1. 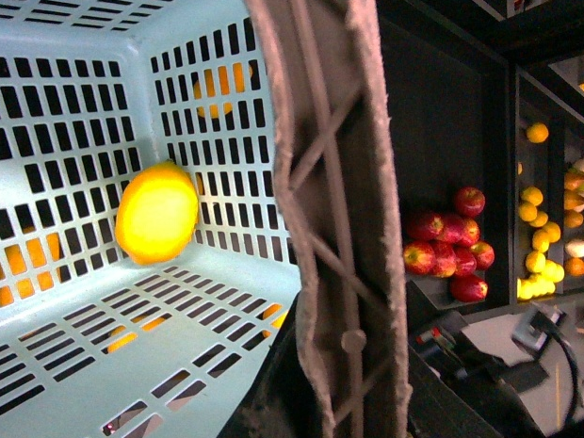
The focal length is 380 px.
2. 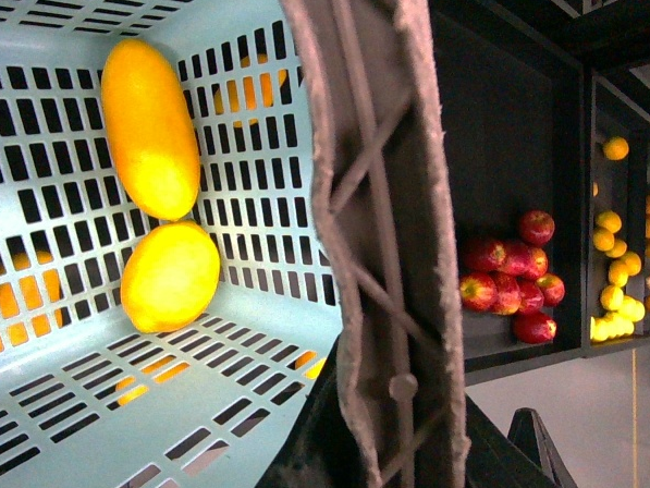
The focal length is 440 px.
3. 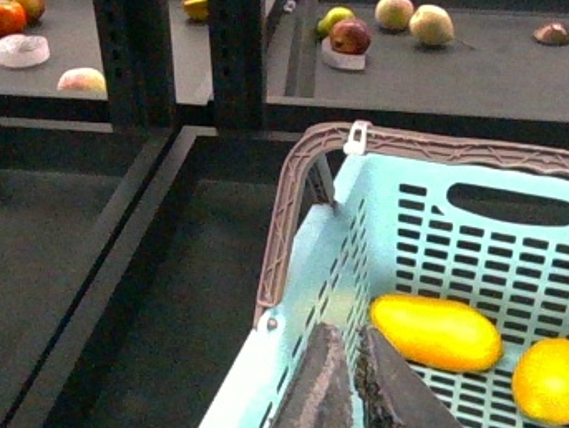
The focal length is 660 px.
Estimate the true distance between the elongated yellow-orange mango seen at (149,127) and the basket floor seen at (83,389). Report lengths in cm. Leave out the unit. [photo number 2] 15.8
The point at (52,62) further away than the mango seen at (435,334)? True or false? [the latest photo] True
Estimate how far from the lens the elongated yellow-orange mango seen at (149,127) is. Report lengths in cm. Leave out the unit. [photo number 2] 26.0
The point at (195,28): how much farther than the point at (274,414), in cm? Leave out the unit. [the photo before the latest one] 4.8
